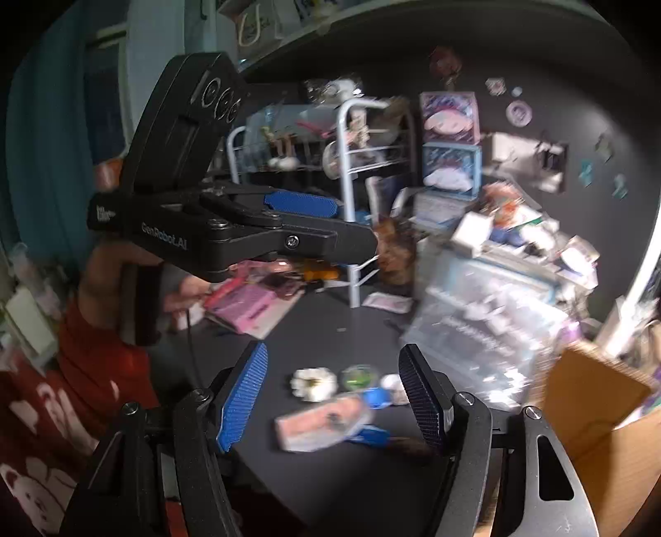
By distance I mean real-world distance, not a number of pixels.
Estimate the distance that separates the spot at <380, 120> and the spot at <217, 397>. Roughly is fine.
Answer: Approx. 50 centimeters.
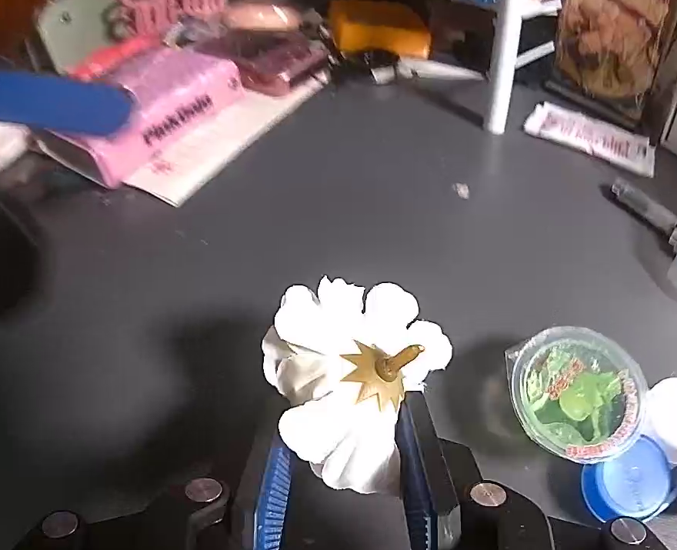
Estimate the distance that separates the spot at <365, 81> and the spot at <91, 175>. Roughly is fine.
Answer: Approx. 19 centimeters.
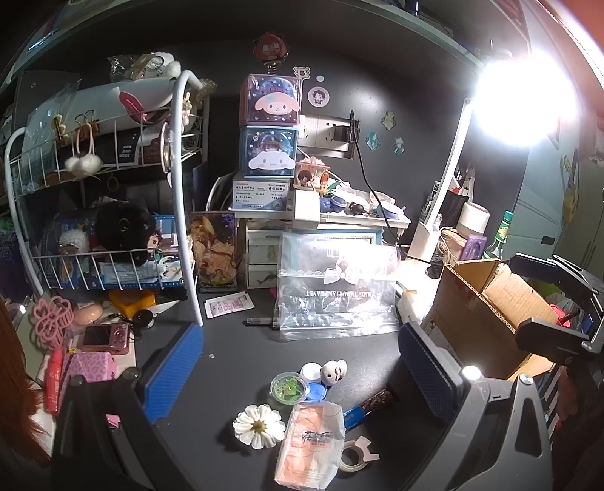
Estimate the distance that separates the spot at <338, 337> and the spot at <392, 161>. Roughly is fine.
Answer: Approx. 46 centimeters.
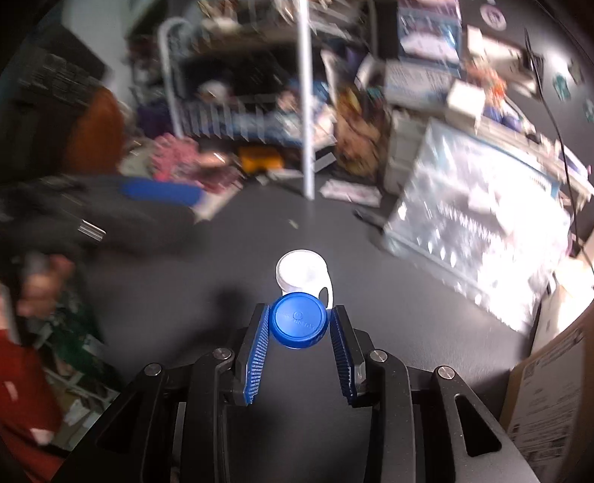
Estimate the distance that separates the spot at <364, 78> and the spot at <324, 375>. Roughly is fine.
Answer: Approx. 38 centimeters.
